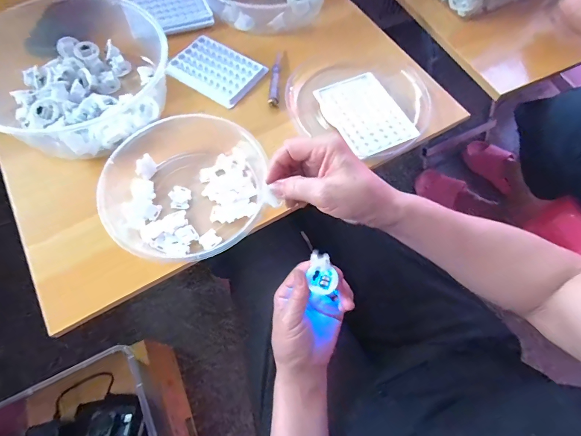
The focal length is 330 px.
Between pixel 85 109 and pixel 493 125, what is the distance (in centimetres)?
114.4

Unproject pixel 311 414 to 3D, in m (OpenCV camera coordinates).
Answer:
(0.022, 0.208, 0.345)

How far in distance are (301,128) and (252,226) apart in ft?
0.547

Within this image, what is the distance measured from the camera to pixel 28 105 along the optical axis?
43.5cm

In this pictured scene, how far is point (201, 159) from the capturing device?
1.406 ft

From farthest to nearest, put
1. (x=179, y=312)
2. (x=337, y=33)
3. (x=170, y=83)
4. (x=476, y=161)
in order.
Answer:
(x=476, y=161) > (x=179, y=312) > (x=337, y=33) > (x=170, y=83)

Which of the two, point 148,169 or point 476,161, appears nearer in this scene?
point 148,169

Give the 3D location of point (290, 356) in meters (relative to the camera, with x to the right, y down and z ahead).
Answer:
(0.000, 0.144, 0.341)

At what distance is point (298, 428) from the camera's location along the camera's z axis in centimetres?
34.0

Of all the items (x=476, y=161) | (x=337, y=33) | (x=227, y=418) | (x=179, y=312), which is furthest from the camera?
(x=476, y=161)

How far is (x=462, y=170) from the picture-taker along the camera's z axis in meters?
1.117

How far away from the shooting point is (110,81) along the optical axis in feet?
1.544

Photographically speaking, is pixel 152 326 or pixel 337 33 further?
pixel 152 326

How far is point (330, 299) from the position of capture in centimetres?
38.1

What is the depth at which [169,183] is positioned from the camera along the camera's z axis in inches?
16.23

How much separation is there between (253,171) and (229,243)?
0.112 meters

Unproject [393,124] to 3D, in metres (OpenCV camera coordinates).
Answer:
(0.144, -0.130, 0.454)

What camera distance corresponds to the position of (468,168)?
3.642 ft

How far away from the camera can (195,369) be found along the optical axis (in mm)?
828

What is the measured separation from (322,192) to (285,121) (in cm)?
19.5

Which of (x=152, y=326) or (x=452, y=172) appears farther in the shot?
(x=452, y=172)

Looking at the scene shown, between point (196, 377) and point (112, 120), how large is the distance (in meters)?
0.658

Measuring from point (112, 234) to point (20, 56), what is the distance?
1.441 feet
